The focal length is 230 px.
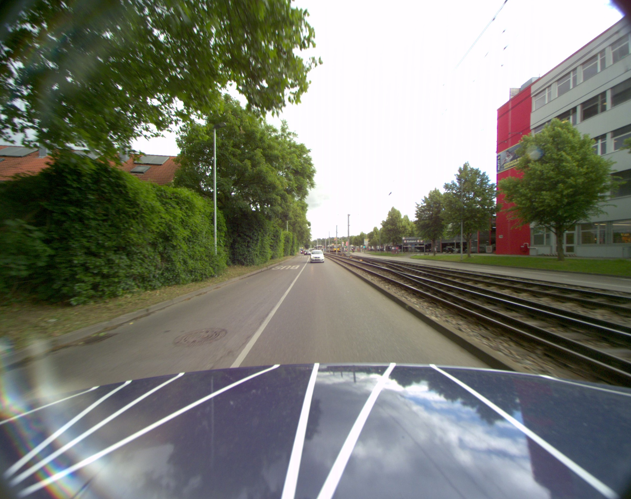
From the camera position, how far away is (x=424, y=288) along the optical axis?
324 inches

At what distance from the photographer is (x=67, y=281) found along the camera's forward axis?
588cm

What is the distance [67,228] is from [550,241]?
40.8m

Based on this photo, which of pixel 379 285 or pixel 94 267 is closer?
pixel 94 267

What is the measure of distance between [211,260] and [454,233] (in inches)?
1289

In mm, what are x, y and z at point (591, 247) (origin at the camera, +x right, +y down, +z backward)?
(28434, -197, -22999)

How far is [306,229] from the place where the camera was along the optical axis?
2015 inches

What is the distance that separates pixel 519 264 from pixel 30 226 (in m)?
31.6

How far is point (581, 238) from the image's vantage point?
2407cm

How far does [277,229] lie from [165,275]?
2214cm

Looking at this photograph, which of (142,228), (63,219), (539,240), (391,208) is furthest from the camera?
(391,208)

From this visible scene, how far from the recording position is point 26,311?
5.65m

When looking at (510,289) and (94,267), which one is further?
(510,289)

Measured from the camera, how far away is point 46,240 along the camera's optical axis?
5691mm

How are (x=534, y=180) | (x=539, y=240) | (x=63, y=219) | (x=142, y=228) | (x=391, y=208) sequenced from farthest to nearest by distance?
(x=391, y=208) → (x=539, y=240) → (x=534, y=180) → (x=142, y=228) → (x=63, y=219)

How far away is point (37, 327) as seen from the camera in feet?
15.5

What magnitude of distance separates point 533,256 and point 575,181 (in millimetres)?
12056

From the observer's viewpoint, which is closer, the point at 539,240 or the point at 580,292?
the point at 580,292

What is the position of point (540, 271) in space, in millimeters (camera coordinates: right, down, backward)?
(18033, 1752, -17891)

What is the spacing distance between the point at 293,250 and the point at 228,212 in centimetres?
3782

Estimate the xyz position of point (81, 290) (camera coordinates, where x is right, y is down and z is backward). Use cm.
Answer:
(-606, 108, -588)

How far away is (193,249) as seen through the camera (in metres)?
9.71

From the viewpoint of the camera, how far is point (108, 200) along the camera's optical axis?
612cm
